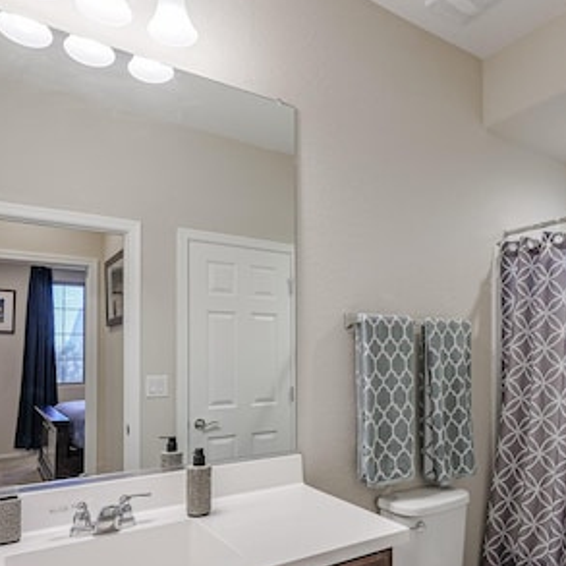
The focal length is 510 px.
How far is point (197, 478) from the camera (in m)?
1.368
